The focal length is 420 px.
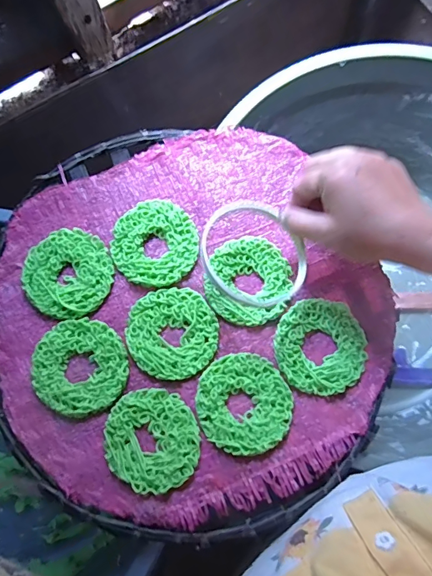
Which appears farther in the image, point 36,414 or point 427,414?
point 427,414

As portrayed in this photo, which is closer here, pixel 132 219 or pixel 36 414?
pixel 36 414

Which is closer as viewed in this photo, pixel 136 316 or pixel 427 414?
pixel 136 316

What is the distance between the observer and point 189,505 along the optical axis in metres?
0.328

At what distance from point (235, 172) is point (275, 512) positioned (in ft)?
0.981

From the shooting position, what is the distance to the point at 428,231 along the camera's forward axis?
0.901 ft

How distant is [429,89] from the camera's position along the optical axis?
0.466 metres

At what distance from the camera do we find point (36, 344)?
14.31 inches

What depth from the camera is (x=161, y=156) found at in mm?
405

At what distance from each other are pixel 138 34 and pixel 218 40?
165 mm

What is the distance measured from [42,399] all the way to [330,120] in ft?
1.435

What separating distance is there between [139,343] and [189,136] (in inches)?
8.00

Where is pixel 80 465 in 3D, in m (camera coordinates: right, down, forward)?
(-0.109, 0.143, 0.337)

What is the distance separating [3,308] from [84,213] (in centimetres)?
11.0

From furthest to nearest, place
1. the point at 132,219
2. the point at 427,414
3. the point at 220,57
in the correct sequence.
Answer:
the point at 220,57
the point at 427,414
the point at 132,219

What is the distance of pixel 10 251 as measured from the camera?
0.381 m

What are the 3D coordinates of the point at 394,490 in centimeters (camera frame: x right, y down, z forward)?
(12.1, 13.8, 28.4)

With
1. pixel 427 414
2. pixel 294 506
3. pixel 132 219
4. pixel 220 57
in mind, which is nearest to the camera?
pixel 294 506

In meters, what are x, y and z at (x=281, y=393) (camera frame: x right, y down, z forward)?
(0.055, 0.088, 0.352)

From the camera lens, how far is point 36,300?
0.364 m

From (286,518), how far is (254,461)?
0.047 meters

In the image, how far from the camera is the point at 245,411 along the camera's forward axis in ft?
1.151

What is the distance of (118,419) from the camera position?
34.2cm
